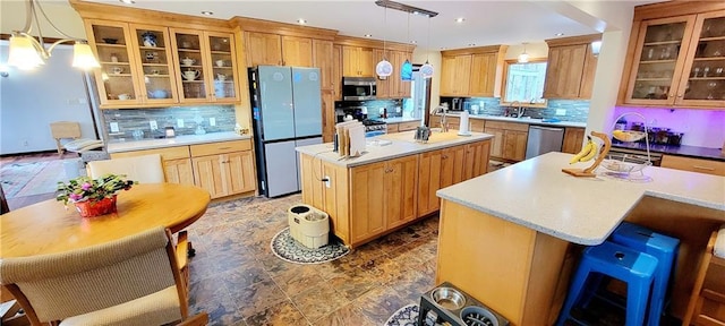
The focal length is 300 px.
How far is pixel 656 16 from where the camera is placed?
10.4 ft

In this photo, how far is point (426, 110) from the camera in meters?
7.09

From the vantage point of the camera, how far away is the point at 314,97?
4195mm

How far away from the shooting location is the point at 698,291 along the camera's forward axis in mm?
1558

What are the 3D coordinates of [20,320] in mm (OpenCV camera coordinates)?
(-1931, 893, 1708)

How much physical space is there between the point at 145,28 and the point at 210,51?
0.67 m

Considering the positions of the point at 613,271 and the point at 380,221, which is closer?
the point at 613,271

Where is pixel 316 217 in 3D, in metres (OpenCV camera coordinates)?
(-0.44, 0.53, 2.89)

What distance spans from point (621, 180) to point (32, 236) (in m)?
3.39

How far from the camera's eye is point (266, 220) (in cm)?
347

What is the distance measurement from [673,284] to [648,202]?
0.56m

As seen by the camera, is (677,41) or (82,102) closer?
(677,41)

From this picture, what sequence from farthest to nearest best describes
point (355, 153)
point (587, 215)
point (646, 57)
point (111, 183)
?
point (646, 57)
point (355, 153)
point (111, 183)
point (587, 215)

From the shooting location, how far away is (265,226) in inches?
130

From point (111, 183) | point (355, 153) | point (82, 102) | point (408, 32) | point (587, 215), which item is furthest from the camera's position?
point (82, 102)

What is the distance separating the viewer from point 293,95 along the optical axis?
3992mm

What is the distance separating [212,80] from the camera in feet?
12.8

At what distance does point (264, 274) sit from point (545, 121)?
524cm

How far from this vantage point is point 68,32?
3.22 meters

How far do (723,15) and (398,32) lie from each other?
3420 millimetres

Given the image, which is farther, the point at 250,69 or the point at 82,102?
the point at 82,102

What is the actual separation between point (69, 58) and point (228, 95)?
18.4 ft

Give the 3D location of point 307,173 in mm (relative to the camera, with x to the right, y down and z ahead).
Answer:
(-553, 108, 3041)
